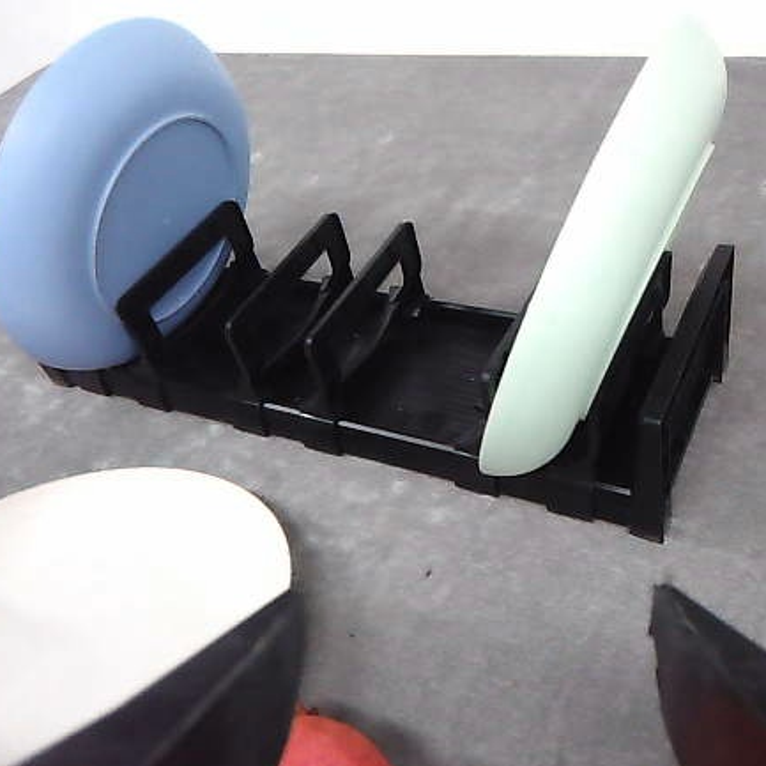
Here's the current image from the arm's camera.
Input: Can you tell me if the white plate located at [655, 151] is right or left of the rack located at [344, 363] in this shot?
Output: Right
Input: does moving the rack located at [344, 363] to the white plate located at [655, 151] mean bringing it closer to the camera or farther from the camera?
Output: Closer
Input: Judging by the image, which way, down or up, should the white plate located at [655, 151] go to reach the rack located at [344, 363]?
Output: Down
